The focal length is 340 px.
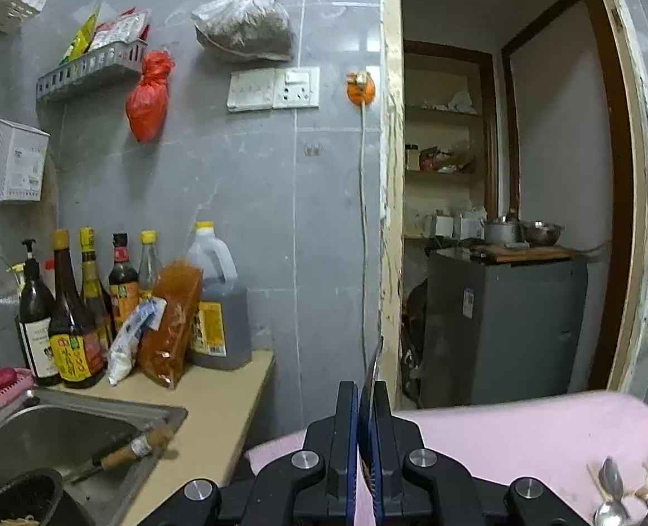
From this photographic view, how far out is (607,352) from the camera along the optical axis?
73.1 centimetres

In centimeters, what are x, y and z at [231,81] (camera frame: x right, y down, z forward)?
(-18.6, -35.7, 58.6)

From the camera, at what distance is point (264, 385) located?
52.5cm

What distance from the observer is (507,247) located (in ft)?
3.793

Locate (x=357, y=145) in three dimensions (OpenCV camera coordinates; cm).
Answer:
(5.8, -21.9, 60.8)

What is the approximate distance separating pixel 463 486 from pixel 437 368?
1445mm

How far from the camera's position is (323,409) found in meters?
0.673

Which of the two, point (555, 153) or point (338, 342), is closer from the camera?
point (338, 342)

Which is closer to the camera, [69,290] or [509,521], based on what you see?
[509,521]

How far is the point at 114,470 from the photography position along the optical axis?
299mm

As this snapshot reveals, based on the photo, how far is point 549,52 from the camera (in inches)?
44.85

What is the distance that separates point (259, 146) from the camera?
0.609 metres

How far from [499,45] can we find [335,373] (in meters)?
2.090

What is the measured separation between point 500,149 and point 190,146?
174.3 centimetres

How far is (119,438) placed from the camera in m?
0.353

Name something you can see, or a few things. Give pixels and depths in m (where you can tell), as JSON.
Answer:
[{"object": "wooden-handled knife", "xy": [126, 454], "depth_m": 0.305}, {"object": "steel sink", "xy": [87, 413], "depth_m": 0.395}, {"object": "pink cloth", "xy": [533, 429], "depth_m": 0.328}, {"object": "doorway", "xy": [506, 195], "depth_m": 1.730}, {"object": "thin metal utensil", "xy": [374, 363]}]

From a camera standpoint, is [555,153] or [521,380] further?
[555,153]

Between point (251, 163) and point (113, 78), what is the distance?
390 mm
